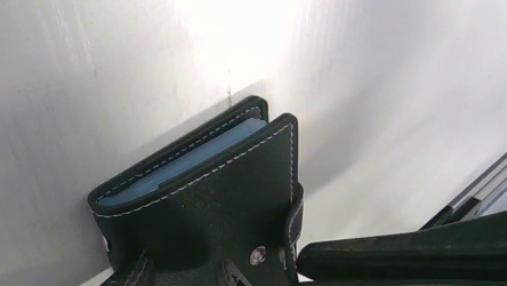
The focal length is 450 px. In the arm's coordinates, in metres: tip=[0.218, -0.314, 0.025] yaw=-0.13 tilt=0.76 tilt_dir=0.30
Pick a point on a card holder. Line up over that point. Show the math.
Card holder: pixel (232, 207)
Spot straight below the gripper: (173, 255)
Gap right in the image ≈ 0.024 m
Gap up in the image ≈ 0.010 m
Image right, in the arm's axes = (cos(yaw), sin(yaw)) = (cos(-0.13), sin(-0.13)) = (0.992, -0.130)
Image up, in the arm's axes = (-sin(yaw), cos(yaw)) = (0.130, 0.992)
Move = gap right × image right + gap up × image up = 0.024 × (0.992, -0.130) + 0.010 × (0.130, 0.992) = (0.025, 0.007) m
Goal = tip + move = (0.218, -0.314) + (0.025, 0.007) = (0.243, -0.307) m
Distance to move = √(0.025² + 0.007²) = 0.026 m
Already lined up (within 0.02 m)? 0.026 ≥ 0.02, so no
